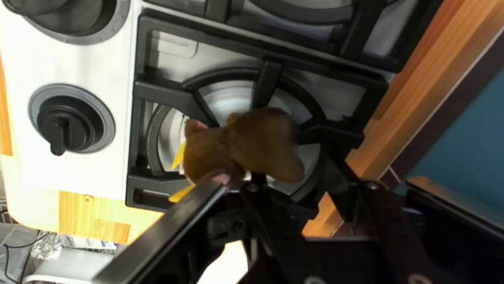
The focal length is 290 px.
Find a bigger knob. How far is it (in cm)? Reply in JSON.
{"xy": [69, 120], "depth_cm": 16.5}
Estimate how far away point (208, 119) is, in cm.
15.8
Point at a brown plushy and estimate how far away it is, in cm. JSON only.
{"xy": [251, 145], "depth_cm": 13.8}
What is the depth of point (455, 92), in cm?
18.6
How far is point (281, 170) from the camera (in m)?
0.134
